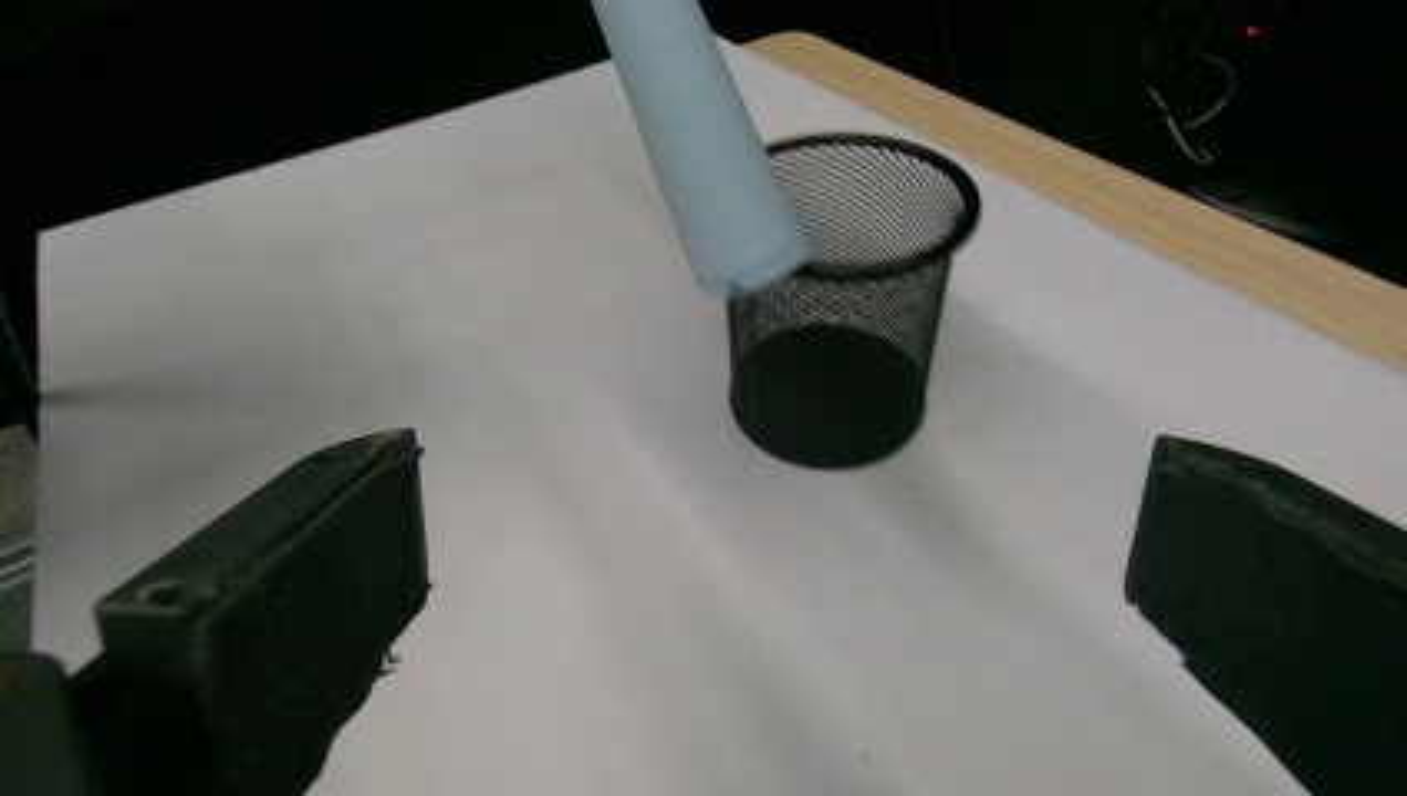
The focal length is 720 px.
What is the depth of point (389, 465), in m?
0.080
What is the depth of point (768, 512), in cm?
27.4
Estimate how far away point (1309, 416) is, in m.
0.285
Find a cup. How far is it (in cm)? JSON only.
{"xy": [834, 330], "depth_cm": 23.8}
